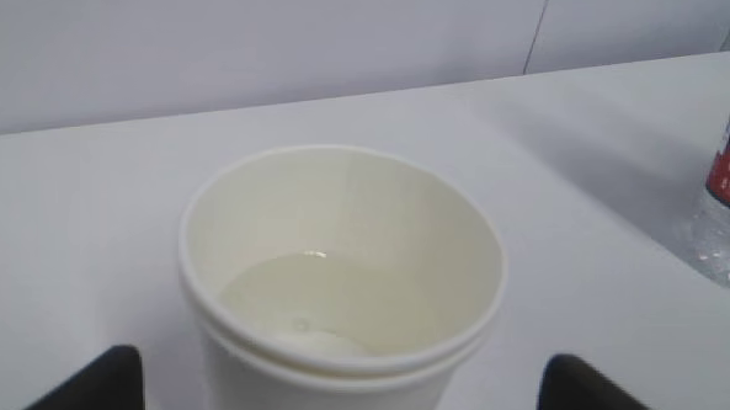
Input: What's the sideways correction so the jaws line up with the bottle?
Output: 0.174 m to the right
Input: Is the bottle still farther away than 0.089 m along the line the tool tip is pointing?
Output: Yep
